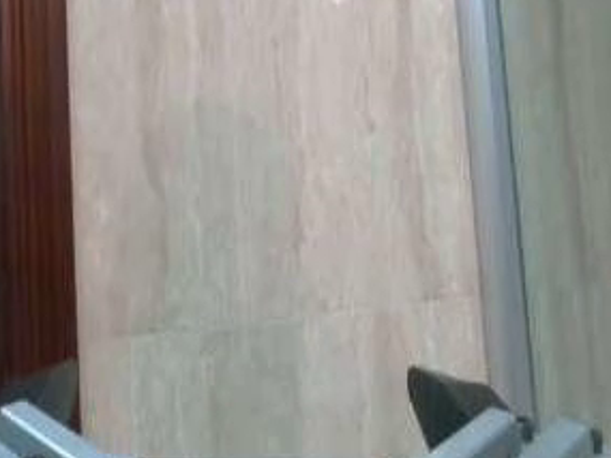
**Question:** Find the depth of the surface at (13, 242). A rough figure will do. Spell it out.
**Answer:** Sixty-three centimetres

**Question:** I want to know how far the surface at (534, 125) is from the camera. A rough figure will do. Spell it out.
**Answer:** Ninety-three centimetres

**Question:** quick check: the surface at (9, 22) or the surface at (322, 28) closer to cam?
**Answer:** The surface at (9, 22)

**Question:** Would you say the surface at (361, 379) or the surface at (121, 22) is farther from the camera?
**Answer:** The surface at (361, 379)

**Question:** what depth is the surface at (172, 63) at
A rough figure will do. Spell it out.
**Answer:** Seventy-two centimetres

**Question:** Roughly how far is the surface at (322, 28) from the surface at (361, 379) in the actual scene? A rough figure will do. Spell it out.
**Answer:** Thirty centimetres

